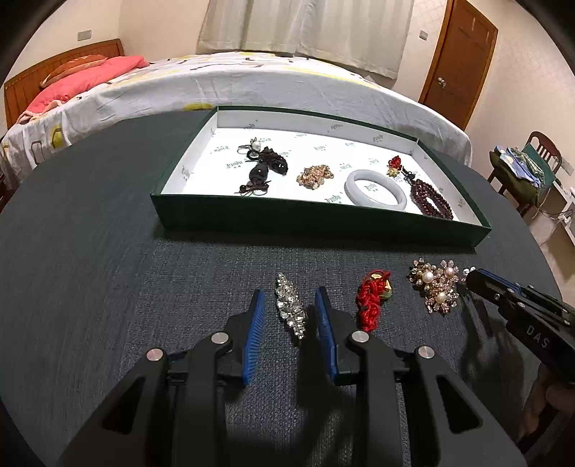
The photo places the dark table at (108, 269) at a depth of 4.7 inches.
The photo places the rhinestone brooch at a depth of 4.9 inches.
The rhinestone brooch is roughly 0.6 inches across.
distance from the dark table to the rhinestone brooch at (290, 310) is roughly 5.4 inches
